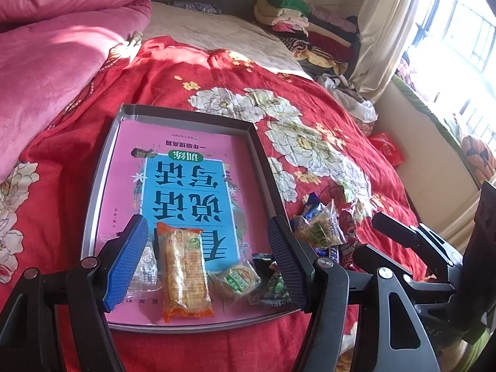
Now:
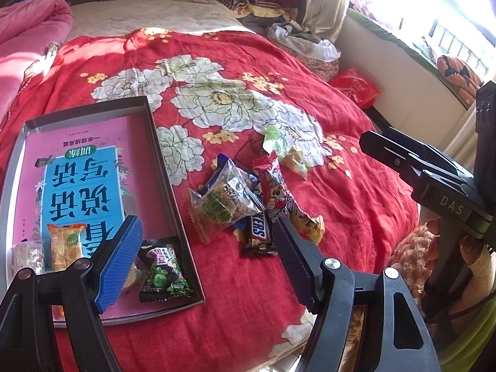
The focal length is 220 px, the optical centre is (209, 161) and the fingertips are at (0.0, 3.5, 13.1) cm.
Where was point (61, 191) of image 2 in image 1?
[167, 190]
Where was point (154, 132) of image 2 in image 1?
[263, 160]
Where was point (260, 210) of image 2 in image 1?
[342, 242]
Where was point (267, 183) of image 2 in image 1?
[347, 223]
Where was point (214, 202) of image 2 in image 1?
[319, 230]
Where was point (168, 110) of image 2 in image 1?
[264, 141]
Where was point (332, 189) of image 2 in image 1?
[376, 237]
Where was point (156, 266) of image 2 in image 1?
[278, 276]
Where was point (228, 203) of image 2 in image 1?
[328, 233]
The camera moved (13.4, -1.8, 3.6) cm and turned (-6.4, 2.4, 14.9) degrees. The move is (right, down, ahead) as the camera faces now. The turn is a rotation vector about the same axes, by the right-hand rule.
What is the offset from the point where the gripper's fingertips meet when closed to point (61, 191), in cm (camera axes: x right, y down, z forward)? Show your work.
Same point in image 1: (167, 190)
Lens distortion: too large to triangulate
Estimated depth ≈ 23.5 cm
Right of the camera ≈ -19.1 cm
Down from the camera ≈ 3.8 cm
From the fingertips = (right, down, depth) - fingertips = (-19.1, 3.8, 23.5) - (0.0, 3.5, 13.1) = (-19.1, 0.3, 10.4) cm
Between the fingers? no
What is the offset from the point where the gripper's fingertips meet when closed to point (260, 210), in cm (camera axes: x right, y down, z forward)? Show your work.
Same point in image 1: (342, 242)
Lens distortion: too large to triangulate
Estimated depth ≈ 22.2 cm
Right of the camera ≈ 5.3 cm
Down from the camera ≈ 5.0 cm
From the fingertips = (right, down, depth) - fingertips = (5.3, 5.0, 22.2) - (0.0, 3.5, 13.1) = (5.3, 1.5, 9.1) cm
Between the fingers? no
